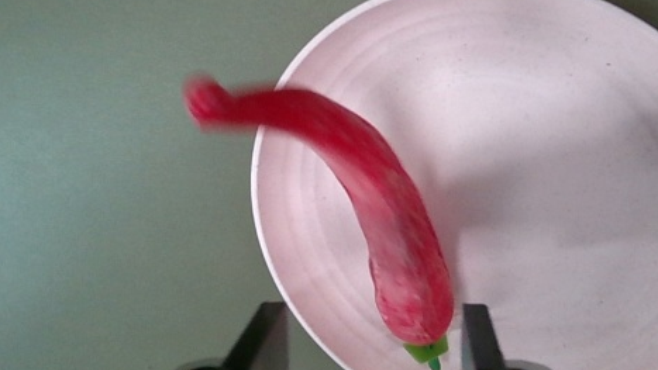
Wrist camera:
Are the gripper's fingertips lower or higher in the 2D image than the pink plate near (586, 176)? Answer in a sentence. In the 2D image, the gripper's fingertips appear lower than the pink plate near (586, 176).
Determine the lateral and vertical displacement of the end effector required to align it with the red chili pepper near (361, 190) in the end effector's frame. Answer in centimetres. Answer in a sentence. To line the gripper up with the red chili pepper near (361, 190) in its own frame, it should move 0.6cm to the left and 3.6cm up.
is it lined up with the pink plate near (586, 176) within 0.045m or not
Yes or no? no
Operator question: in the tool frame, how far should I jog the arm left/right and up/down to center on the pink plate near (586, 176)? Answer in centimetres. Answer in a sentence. Aligning the claw with the pink plate near (586, 176) in the gripper's frame takes 7.9cm to the right and 3.9cm up.
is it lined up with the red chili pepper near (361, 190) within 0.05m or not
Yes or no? yes
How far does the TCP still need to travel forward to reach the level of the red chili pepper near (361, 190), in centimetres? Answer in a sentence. The remaining forward travel before the fingers are even with the red chili pepper near (361, 190) is 3.5cm.
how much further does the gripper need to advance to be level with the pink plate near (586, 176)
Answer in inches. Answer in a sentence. Along where the gripper points, the separation between its tips and the pink plate near (586, 176) is 1.9in.
